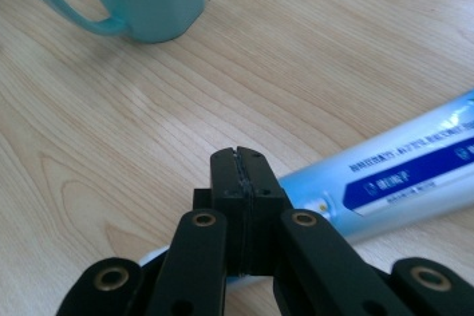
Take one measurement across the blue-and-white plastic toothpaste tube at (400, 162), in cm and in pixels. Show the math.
Physical span ≈ 4.1 cm
Edges: (387, 132), (426, 217)
Apparent span = √((426 − 387)² + (217 − 132)²) = 94 px
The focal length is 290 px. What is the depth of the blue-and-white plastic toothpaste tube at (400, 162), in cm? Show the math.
Distance = focal length × physical span ÷ apparent span = 290 × 4.1 ÷ 94 = 12.6 cm
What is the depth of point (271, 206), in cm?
7.6
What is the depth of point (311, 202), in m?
0.12
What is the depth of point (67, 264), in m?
0.16
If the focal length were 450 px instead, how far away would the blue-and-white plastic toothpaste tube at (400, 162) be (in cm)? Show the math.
Distance = focal length × physical span ÷ apparent span = 450 × 4.1 ÷ 94 = 19.6 cm
